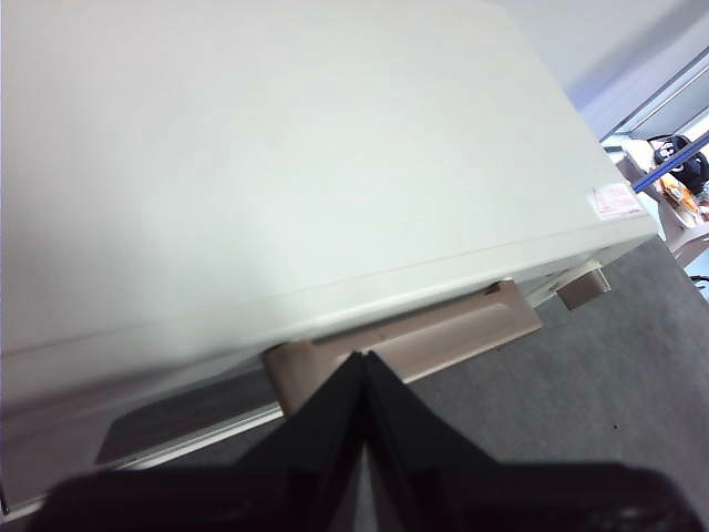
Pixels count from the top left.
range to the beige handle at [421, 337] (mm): 201
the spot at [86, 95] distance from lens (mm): 167
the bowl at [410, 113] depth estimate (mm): Not in this picture.
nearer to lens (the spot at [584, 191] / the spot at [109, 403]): spot at [109, 403]
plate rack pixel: Not in frame.
